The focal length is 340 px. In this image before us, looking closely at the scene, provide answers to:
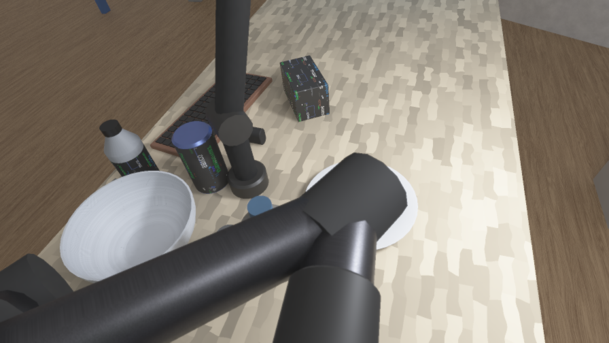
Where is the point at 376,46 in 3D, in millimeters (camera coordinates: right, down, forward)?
(196, -338, 916)

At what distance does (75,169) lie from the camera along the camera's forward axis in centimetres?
178.4

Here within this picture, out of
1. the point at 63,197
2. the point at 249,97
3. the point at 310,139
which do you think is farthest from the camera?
the point at 63,197

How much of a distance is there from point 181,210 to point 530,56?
2.340 metres

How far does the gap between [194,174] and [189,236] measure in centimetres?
12.2

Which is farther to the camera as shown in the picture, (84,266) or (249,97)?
(249,97)

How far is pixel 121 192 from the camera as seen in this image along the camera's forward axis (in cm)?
57.1

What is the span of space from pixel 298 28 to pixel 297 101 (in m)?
0.451

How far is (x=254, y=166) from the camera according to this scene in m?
0.579

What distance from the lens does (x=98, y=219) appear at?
55.1 cm

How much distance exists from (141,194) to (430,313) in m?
0.491

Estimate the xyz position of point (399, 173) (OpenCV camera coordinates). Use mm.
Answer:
(166, 4, 588)

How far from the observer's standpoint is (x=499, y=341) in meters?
0.414

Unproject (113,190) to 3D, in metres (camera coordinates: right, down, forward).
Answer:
(-0.318, 0.032, 0.562)

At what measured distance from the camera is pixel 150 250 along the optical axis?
1.785 feet

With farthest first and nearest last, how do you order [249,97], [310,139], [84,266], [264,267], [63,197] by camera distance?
[63,197] → [249,97] → [310,139] → [84,266] → [264,267]

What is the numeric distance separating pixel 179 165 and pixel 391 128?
434 millimetres

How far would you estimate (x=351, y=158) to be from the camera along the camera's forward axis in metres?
0.290

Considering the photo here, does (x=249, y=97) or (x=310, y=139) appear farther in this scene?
(x=249, y=97)

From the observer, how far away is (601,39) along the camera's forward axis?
207.5cm

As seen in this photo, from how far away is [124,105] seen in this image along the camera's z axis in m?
2.147

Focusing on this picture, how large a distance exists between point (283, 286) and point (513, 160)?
0.458 m
